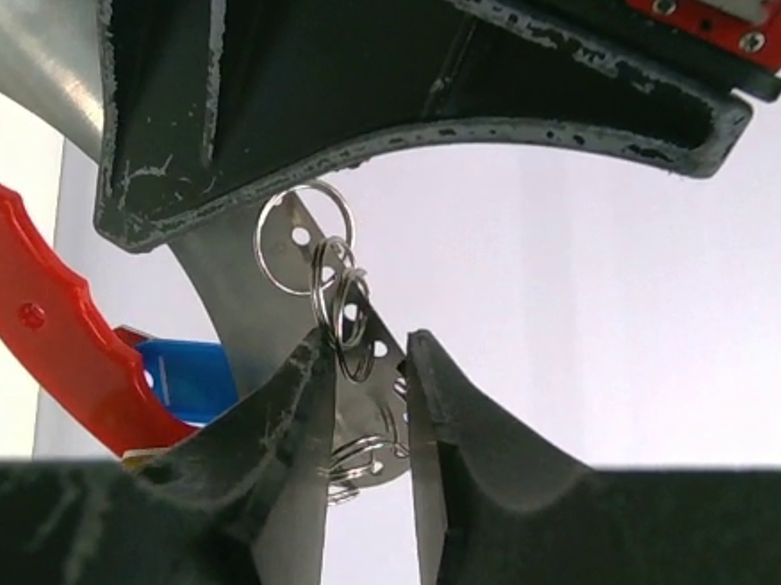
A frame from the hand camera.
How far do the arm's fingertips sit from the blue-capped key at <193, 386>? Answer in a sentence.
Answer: The gap between the jaw tips and the blue-capped key at <193, 386> is about 4.4 cm.
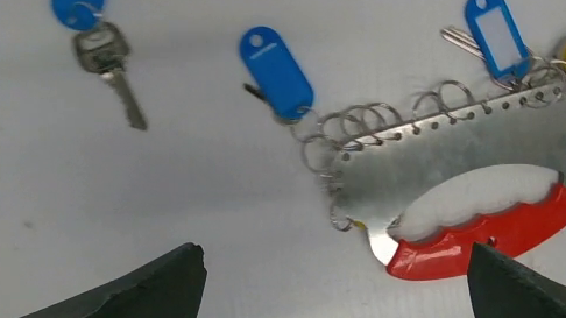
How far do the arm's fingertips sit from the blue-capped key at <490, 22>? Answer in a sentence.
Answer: The gap between the jaw tips and the blue-capped key at <490, 22> is about 16.0 cm.
